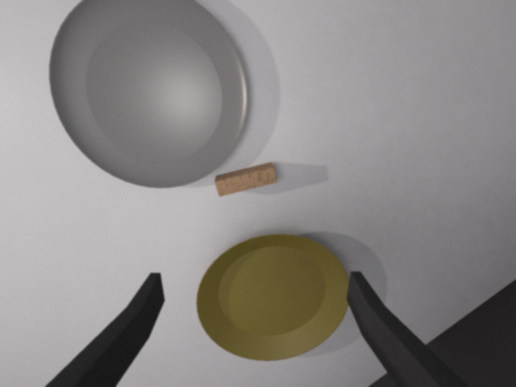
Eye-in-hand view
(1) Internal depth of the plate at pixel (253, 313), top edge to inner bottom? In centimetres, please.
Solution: 1.9
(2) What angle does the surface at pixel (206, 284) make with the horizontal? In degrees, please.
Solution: 36
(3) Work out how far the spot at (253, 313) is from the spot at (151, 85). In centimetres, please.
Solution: 32.3
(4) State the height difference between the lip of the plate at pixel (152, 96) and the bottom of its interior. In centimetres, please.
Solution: 1.2
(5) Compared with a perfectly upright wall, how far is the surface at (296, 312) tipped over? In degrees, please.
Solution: 90
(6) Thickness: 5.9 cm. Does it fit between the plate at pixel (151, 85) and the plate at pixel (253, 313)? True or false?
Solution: True
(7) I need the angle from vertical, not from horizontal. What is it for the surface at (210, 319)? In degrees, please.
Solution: 55
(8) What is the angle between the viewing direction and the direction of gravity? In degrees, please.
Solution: 19
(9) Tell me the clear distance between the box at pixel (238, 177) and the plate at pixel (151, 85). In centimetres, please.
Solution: 0.8
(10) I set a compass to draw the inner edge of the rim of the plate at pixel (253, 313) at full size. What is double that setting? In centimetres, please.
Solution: 20.5
